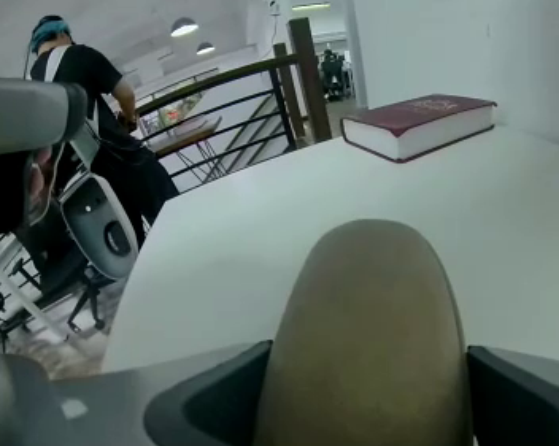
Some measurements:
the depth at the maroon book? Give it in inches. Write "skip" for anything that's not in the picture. 9.7
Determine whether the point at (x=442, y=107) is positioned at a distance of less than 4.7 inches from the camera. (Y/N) N.
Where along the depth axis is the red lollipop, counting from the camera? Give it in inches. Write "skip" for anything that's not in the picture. skip
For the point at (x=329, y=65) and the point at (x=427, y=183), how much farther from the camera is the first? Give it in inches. 157.4
